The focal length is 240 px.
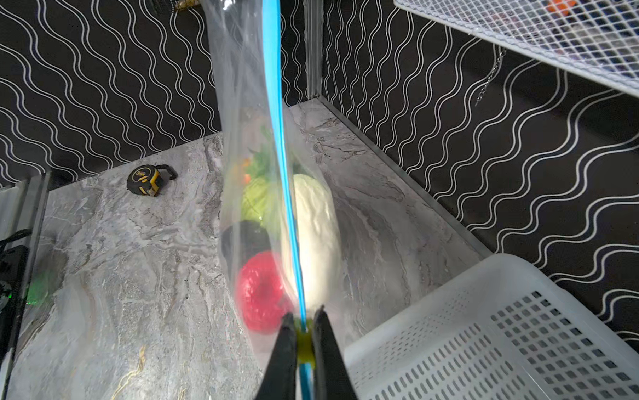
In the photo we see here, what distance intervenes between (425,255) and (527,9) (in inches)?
12.98

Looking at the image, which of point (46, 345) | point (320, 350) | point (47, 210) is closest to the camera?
point (320, 350)

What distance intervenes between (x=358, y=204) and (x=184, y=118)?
1.677 feet

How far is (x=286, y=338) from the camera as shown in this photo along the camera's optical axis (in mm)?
78

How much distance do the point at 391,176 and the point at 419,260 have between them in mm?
183

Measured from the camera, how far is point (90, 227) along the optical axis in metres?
0.446

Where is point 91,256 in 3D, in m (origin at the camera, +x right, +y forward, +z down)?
(-0.417, 0.412, 0.096)

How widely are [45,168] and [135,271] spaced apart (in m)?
0.398

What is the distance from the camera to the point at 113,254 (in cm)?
41.5

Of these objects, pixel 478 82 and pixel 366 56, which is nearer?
pixel 478 82

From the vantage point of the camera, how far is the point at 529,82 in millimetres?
326

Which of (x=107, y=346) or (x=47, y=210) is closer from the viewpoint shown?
(x=107, y=346)

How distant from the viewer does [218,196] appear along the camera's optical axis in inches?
19.55

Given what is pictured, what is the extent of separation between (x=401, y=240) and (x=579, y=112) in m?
0.273

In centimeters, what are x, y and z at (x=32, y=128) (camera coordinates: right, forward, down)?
(-61.2, 46.0, -14.4)

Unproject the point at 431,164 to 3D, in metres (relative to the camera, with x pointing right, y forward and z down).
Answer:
(0.230, 0.508, -0.071)

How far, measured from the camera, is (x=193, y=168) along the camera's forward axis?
0.544 meters

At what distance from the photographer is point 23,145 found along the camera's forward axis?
469 millimetres

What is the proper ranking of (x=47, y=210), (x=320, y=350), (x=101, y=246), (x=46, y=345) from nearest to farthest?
(x=320, y=350) → (x=46, y=345) → (x=101, y=246) → (x=47, y=210)

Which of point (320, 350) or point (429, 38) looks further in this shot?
point (429, 38)

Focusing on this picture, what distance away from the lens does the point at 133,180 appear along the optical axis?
0.475 m

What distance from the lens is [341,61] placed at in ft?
2.067

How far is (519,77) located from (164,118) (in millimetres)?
727
